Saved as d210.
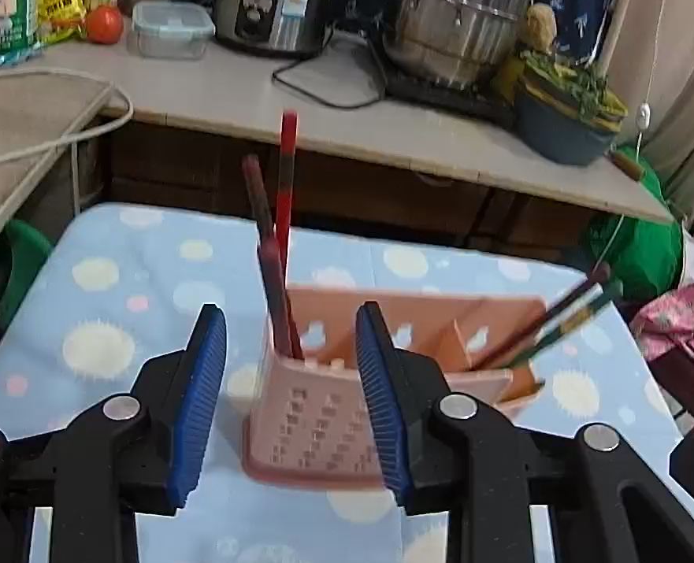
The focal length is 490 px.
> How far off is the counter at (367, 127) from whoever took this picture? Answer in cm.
73.0 cm.
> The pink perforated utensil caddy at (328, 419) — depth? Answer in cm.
27.0 cm.
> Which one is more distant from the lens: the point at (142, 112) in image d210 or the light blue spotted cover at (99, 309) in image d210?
The point at (142, 112) in image d210.
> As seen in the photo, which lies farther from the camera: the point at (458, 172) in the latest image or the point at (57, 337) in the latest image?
The point at (458, 172) in the latest image.
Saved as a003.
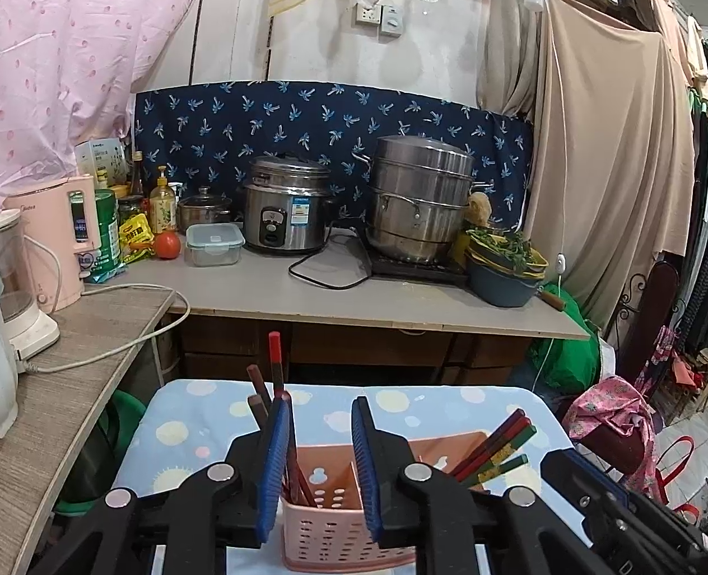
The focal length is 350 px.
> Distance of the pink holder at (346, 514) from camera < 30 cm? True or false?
True.
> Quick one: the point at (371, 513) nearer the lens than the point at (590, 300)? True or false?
True.
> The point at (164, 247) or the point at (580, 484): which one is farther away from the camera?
The point at (164, 247).
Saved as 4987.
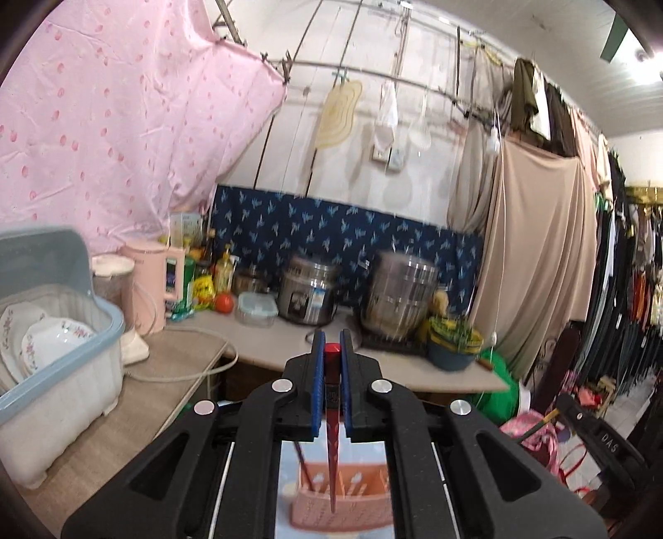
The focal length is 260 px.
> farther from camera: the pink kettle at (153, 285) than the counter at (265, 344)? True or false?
False.
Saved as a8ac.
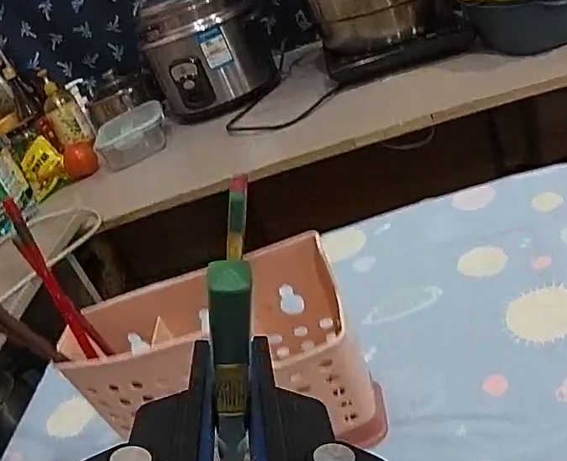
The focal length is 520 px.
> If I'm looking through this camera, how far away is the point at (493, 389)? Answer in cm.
33.7 cm.
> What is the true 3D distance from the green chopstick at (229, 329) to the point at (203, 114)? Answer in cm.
97.3 cm.
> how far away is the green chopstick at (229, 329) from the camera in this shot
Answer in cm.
9.3 cm.
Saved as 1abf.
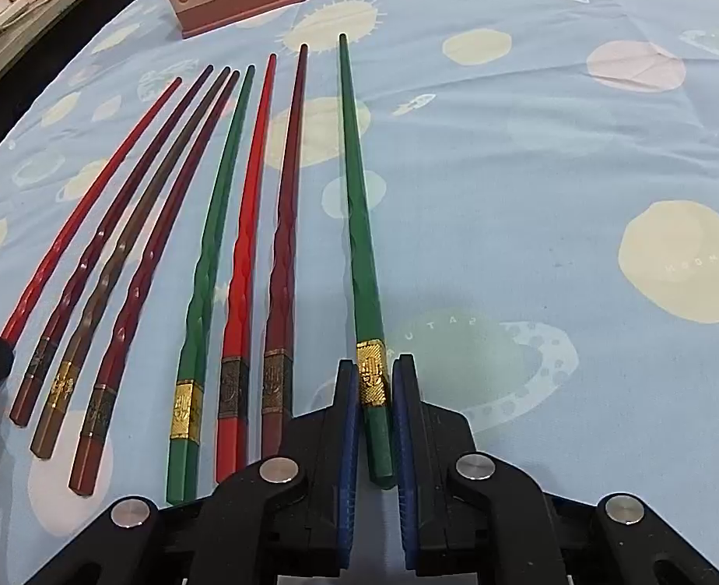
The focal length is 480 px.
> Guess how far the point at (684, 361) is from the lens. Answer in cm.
10.7 cm.
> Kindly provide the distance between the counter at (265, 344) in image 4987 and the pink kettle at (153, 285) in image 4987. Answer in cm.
40.2 cm.
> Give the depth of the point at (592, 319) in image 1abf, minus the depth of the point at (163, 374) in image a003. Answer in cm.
-60.5 cm.
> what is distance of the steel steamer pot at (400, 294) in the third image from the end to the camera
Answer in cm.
90.3 cm.
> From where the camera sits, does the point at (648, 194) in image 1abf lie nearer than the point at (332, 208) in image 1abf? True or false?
True.
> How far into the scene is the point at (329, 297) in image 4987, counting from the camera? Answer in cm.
102.3 cm.
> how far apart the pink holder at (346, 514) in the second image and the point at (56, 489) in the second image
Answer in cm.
30.4 cm.
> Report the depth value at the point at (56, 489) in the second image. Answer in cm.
20.5 cm.
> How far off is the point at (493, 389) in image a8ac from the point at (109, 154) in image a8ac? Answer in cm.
82.4 cm.
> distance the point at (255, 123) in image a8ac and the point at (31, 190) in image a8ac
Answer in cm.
53.5 cm.
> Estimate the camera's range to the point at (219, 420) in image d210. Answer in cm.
35.3 cm.
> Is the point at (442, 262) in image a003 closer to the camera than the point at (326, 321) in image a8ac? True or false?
False.
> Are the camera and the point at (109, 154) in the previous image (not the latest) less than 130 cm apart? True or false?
True.
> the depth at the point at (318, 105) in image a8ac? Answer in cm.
87.5 cm.
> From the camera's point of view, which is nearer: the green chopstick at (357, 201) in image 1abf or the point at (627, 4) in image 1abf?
The green chopstick at (357, 201) in image 1abf.
